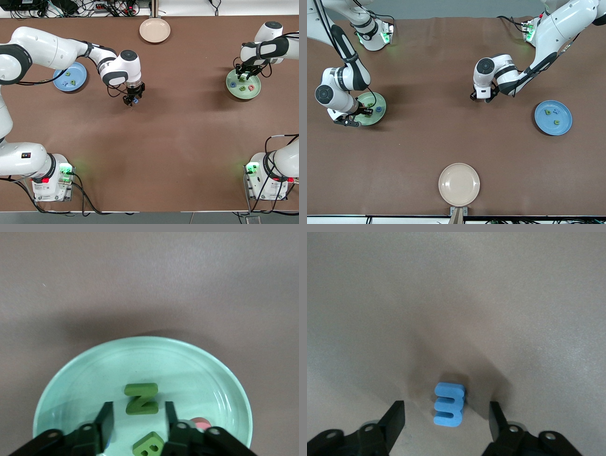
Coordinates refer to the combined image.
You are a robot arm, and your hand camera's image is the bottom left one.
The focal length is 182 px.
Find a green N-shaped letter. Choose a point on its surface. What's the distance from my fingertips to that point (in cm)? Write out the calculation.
Where the fingertips would meet: pixel (138, 410), depth ≈ 16.4 cm
Green N-shaped letter: pixel (141, 398), depth ≈ 17.2 cm
Ahead = object depth − fingertip depth = 17.2 − 16.4 = 0.8 cm
Right of the fingertips ≈ 0.2 cm
Down from the fingertips ≈ -0.9 cm
Total distance = √(ahead² + right² + down²) = √(0.8² + 0.2² + (-0.9)²) = 1.2 cm
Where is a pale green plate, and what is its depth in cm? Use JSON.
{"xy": [83, 376], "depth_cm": 16.7}
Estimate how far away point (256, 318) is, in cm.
16.7
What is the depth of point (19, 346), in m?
0.166
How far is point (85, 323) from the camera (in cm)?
16.3
